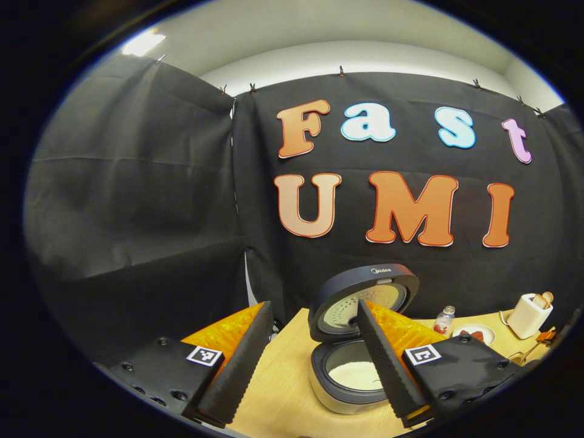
The distance from the camera to the spot at pixel (189, 179) comes out to 29.1 inches.
The open rice cooker at (356, 340) lies at roughly 13.4 inches from the camera.
From the lens, the spot at pixel (449, 306) is about 15.1 inches away.
In this image, the depth of the spot at pixel (412, 244) is roughly 24.8 inches.
By my estimate, the spot at pixel (382, 177) is 25.8 inches from the camera.
The spot at pixel (300, 110) sits deeper in the scene than the spot at pixel (168, 108), by 8.9 inches.
